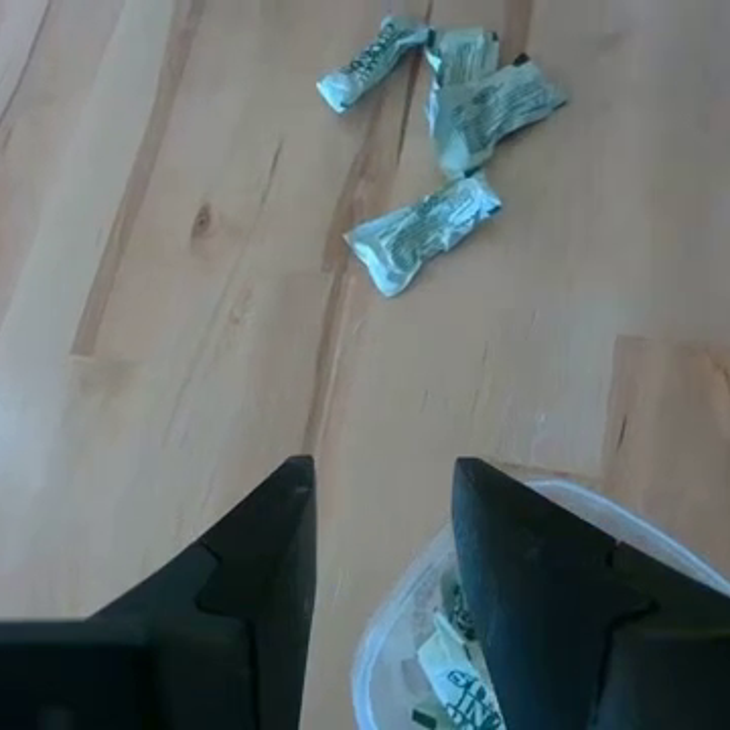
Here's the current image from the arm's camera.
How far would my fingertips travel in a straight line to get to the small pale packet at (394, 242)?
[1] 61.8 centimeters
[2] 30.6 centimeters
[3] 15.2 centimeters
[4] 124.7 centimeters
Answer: [3] 15.2 centimeters
